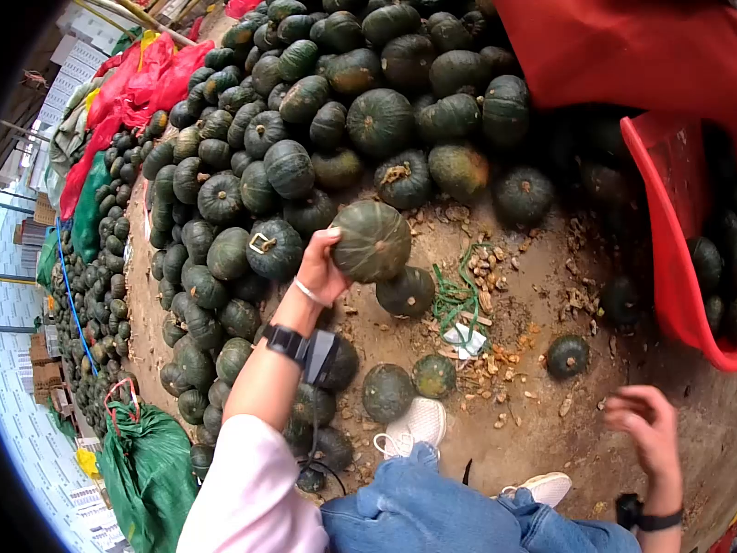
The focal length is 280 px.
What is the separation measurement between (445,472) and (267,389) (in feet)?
1.388

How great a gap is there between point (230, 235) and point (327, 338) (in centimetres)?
32.9

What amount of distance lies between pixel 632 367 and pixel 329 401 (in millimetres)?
622

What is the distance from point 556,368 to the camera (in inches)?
15.19

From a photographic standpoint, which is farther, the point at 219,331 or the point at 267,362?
the point at 219,331

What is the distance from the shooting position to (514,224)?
0.456 m

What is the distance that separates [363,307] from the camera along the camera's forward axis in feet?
1.804

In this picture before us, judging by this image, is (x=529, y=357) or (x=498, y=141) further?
(x=529, y=357)

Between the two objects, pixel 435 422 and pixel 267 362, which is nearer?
pixel 267 362

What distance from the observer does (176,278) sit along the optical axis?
2.136 feet

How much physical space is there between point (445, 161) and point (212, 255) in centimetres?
46.6

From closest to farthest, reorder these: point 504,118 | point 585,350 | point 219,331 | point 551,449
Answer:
point 504,118
point 585,350
point 551,449
point 219,331

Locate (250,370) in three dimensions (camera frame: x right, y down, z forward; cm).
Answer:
(-14.9, 11.5, 31.9)

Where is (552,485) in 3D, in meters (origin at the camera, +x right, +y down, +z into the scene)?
(0.351, 0.431, 0.362)

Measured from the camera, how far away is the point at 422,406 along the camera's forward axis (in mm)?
463

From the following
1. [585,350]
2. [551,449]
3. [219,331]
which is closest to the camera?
[585,350]

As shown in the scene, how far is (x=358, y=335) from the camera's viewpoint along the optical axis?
55.1 centimetres

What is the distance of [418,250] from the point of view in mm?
522

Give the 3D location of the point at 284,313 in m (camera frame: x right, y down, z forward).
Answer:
(-0.113, 0.049, 0.366)

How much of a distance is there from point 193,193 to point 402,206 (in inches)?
19.02

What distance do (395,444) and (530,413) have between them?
0.261 metres

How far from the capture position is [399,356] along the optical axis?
0.521 meters

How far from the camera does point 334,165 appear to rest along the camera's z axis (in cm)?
49.1
